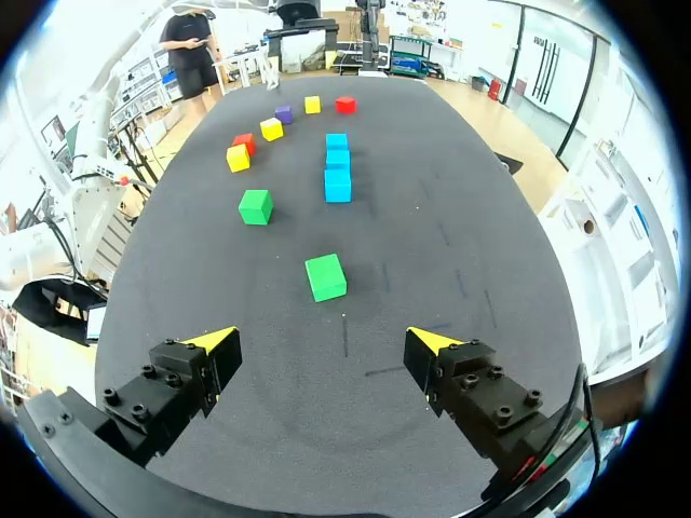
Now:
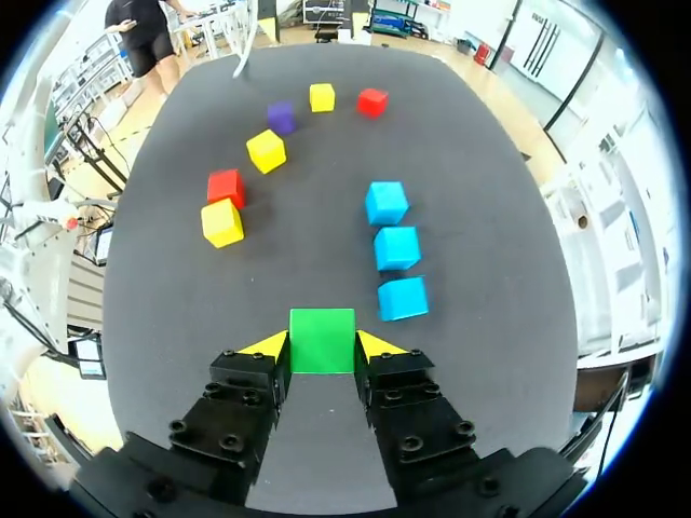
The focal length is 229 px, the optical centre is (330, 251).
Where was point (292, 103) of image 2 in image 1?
[292, 106]
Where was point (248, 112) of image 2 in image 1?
[266, 114]
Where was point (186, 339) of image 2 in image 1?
[194, 217]
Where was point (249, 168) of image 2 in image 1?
[259, 137]
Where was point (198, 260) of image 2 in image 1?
[218, 179]
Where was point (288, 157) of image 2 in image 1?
[284, 134]
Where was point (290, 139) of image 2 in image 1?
[288, 127]
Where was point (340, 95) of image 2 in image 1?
[329, 104]
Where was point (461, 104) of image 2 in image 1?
[427, 106]
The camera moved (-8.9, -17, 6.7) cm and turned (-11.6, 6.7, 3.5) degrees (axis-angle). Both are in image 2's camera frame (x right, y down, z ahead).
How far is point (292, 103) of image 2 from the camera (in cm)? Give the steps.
In image 1: (292, 106)
Lens distortion: too large to triangulate
Depth by eye ≈ 28.3 cm
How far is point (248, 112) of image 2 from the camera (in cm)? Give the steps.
In image 1: (266, 114)
Lens distortion: too large to triangulate
Depth by eye ≈ 27.4 cm
